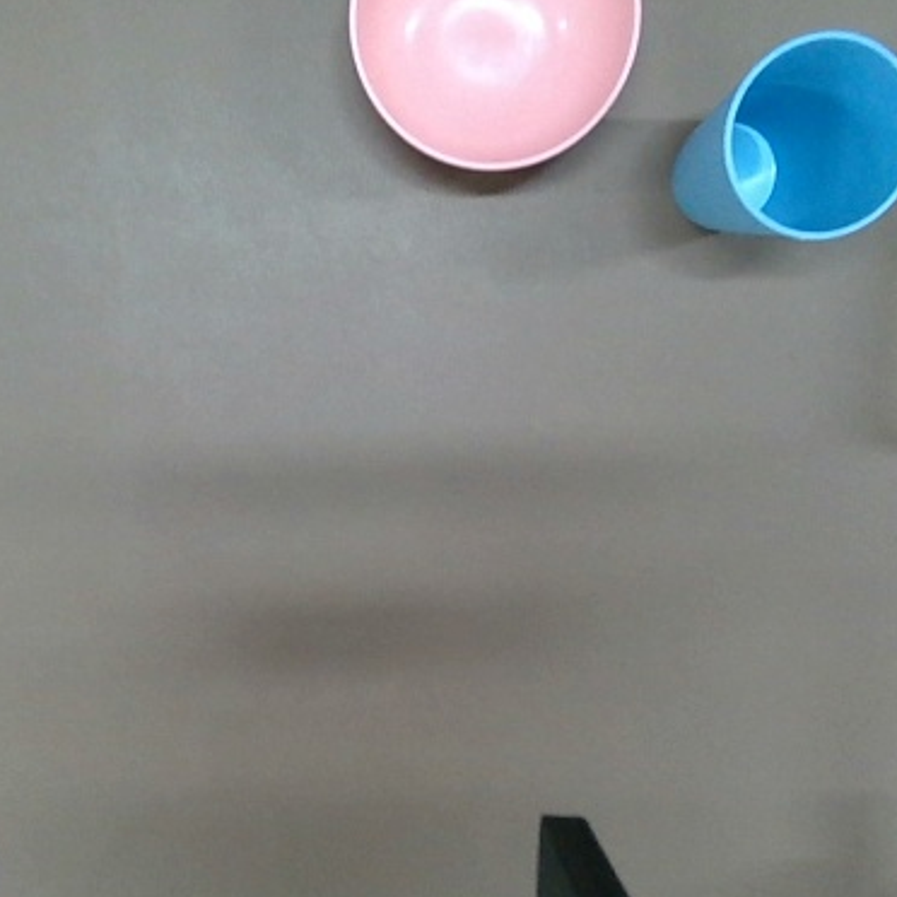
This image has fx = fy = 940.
Question: Along the hand's own axes, what displacement gets it to the tall blue cup (m)?
Answer: right by 0.248 metres / up by 0.194 metres / forward by 0.317 metres

Question: Figure out the distance from the fingertips to the pink bowl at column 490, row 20. Give it in m.
Answer: roughly 0.431 metres

